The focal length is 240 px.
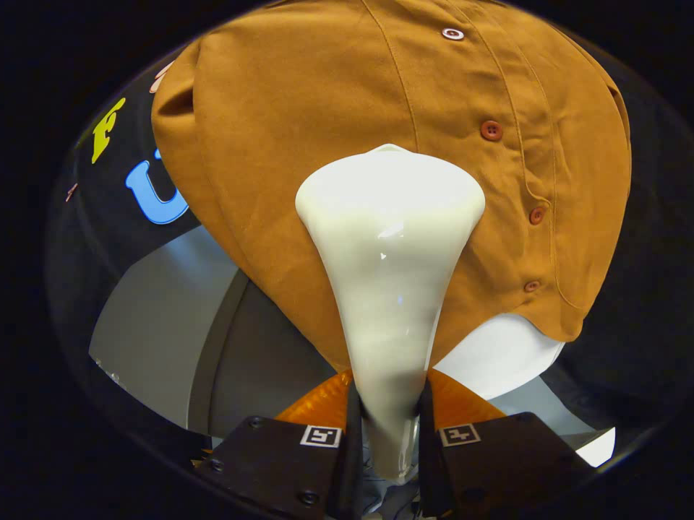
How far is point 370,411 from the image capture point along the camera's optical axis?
97 millimetres

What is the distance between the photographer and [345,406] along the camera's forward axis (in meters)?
0.090

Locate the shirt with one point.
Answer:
(285, 144)

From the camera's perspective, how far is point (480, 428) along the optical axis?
52 millimetres

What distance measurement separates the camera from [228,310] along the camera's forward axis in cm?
15.4

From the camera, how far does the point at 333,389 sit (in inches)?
4.23

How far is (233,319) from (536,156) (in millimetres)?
261

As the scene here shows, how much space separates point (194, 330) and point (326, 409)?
11.4cm

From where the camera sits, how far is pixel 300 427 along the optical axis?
6.6 cm

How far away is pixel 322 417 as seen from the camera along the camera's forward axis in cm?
8.2

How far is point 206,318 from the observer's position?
0.474 ft

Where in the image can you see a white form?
[502, 354]

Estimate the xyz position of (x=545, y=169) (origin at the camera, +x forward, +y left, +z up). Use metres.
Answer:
(0.118, -0.143, 0.083)

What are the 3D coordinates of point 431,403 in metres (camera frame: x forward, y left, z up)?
(0.083, -0.035, -0.075)
